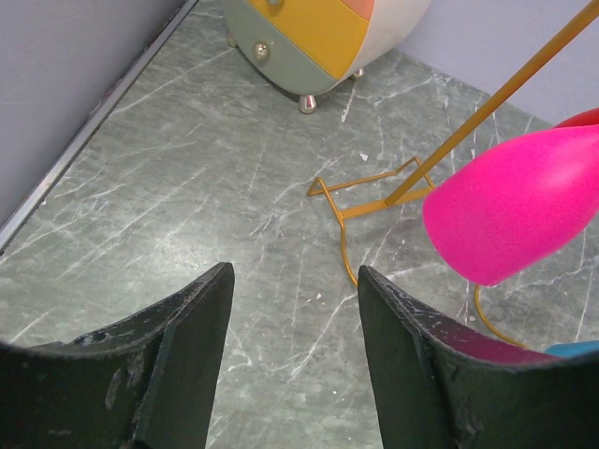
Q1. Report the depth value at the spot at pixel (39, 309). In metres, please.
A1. 0.334 metres

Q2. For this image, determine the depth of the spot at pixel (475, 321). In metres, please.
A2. 0.459 metres

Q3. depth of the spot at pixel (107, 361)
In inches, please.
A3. 2.3 inches

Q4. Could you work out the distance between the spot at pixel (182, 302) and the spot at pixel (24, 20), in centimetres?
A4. 36.2 centimetres

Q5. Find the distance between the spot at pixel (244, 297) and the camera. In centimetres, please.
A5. 39.1 centimetres

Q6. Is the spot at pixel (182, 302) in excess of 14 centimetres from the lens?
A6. no

